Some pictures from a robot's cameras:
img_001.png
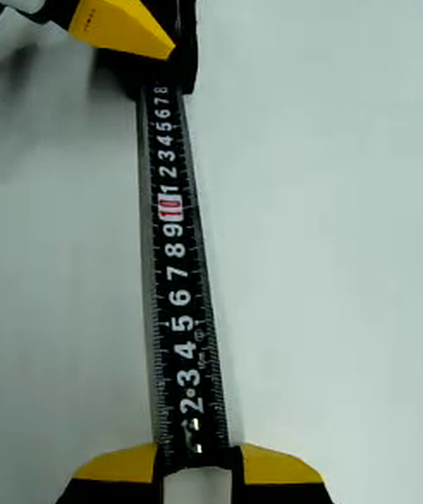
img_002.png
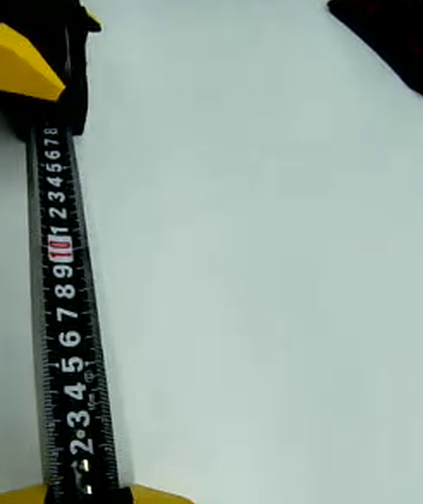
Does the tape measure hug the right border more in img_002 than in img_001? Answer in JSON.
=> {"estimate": "no"}
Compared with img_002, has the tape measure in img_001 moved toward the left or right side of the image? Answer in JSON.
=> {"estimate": "right"}
